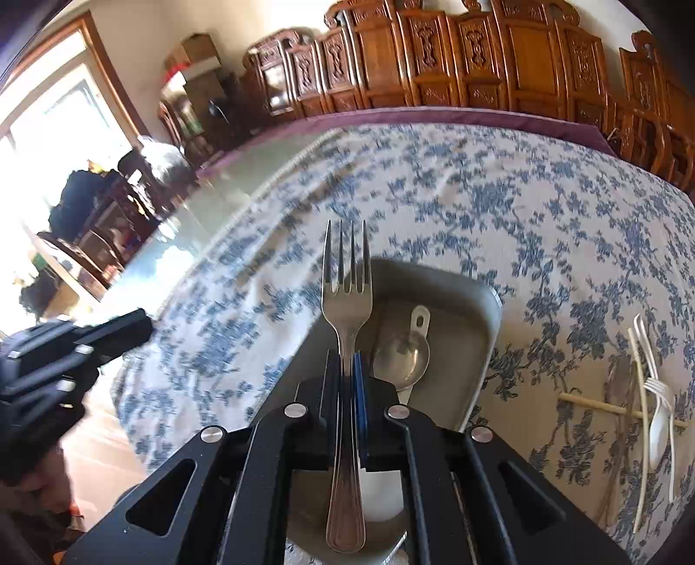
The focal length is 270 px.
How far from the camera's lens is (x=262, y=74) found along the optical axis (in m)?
1.230

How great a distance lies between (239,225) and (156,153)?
5.520 feet

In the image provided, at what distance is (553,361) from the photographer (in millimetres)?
165

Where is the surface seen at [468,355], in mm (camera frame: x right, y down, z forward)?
(97, 49, 193)

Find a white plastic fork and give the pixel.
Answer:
[656,386]

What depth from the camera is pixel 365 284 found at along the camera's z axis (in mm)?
157

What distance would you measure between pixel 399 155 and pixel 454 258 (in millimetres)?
276

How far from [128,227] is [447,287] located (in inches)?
53.34

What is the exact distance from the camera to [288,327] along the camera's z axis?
0.269 metres

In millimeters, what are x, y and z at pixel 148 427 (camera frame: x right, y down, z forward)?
(-246, 167, 234)

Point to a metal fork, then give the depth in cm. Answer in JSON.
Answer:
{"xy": [345, 300], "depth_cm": 15.1}

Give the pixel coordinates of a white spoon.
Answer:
(658, 428)

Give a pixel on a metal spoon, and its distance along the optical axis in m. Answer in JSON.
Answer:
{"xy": [401, 359], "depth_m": 0.194}

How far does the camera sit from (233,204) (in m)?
0.517

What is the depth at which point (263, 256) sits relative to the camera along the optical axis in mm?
356

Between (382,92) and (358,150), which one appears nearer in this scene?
(358,150)

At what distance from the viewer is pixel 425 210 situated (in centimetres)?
31.6

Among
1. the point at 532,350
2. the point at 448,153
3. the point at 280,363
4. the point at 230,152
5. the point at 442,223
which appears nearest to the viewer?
the point at 532,350

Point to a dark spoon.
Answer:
[620, 378]

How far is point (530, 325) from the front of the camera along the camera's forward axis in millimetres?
191

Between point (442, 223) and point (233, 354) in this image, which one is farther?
point (442, 223)

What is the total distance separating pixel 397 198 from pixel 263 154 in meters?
0.556

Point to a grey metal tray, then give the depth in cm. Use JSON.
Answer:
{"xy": [485, 305], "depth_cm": 17.7}
